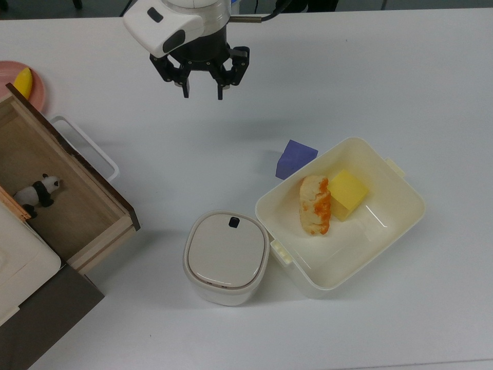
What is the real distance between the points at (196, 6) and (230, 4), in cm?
5.5
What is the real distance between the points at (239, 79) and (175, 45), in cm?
15.8
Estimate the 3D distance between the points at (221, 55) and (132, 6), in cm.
14.1
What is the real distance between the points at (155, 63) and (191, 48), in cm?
9.1
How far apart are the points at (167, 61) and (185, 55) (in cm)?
8.3
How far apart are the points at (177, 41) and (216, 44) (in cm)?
7.0
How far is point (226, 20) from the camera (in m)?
0.548
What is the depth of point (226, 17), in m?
0.545
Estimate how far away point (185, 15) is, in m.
0.508
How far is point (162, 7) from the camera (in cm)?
51.4
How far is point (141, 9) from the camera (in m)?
0.519
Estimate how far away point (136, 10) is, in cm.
52.1
